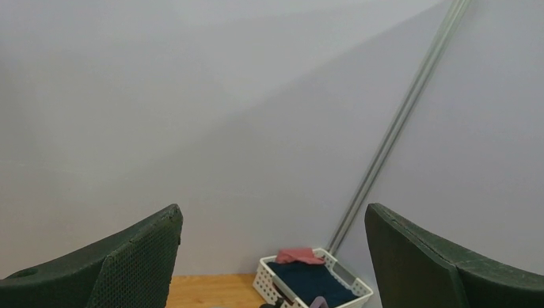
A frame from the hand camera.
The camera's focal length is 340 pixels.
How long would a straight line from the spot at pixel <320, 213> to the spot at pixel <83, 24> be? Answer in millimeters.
736 mm
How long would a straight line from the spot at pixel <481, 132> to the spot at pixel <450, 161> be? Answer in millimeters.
101 mm
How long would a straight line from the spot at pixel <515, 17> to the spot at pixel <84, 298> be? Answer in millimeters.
1030 mm
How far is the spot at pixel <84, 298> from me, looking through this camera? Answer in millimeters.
67 mm
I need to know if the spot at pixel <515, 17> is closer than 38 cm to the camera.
No
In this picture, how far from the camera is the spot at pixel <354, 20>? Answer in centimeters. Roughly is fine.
77 cm
